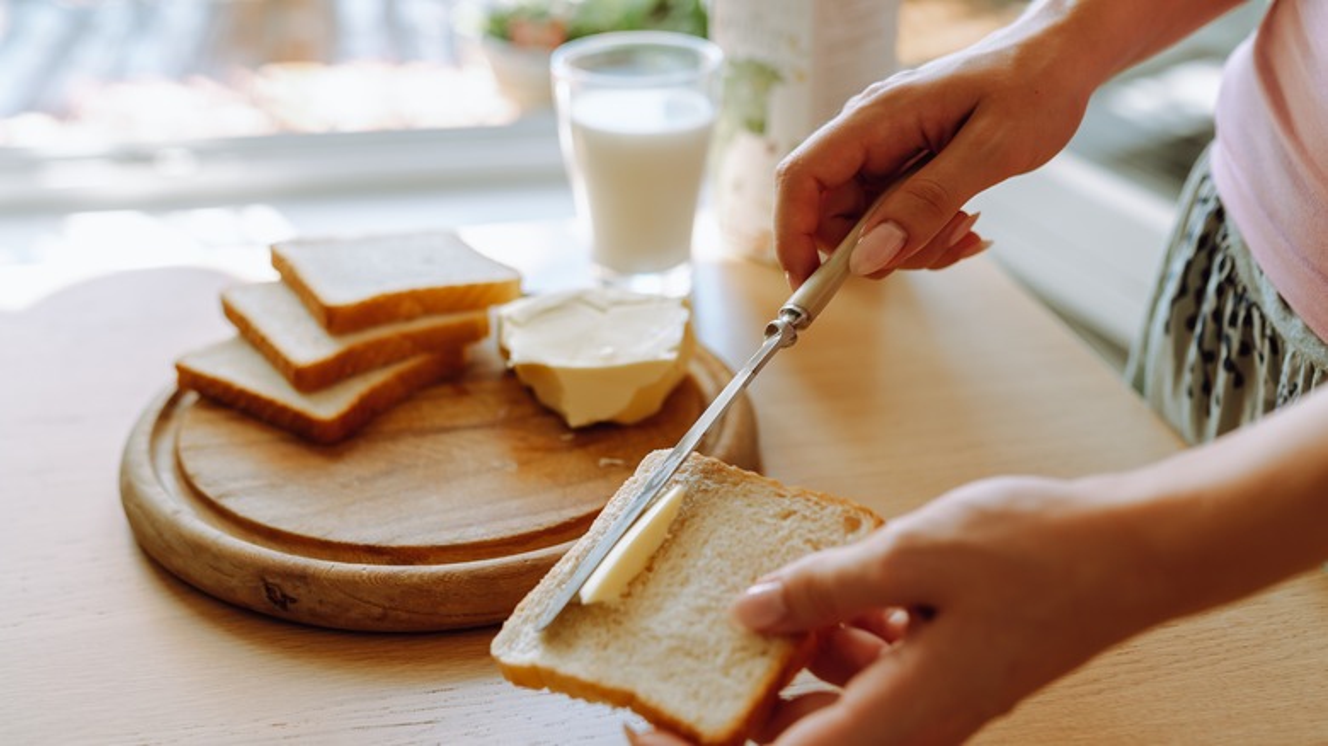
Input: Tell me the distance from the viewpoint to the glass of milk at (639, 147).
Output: around 871 millimetres
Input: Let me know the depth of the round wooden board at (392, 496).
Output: around 727 millimetres
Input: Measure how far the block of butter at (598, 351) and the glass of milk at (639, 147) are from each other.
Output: around 136 millimetres
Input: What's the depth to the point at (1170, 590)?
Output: around 528 millimetres
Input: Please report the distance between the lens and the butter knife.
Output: around 651 millimetres
